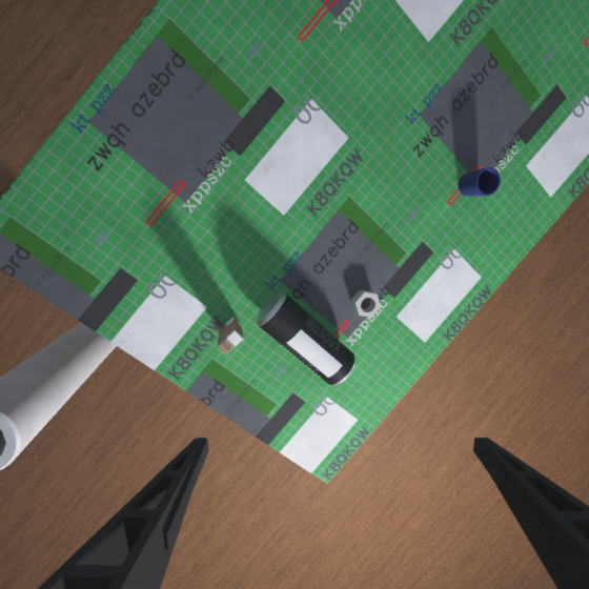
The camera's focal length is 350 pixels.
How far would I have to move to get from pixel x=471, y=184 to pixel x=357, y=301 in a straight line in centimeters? 20.8 centimetres
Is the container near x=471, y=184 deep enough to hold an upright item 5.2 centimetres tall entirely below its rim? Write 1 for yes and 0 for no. 0
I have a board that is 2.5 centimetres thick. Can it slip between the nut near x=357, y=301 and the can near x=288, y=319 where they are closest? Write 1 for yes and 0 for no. 1
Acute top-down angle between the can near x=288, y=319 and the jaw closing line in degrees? 44°
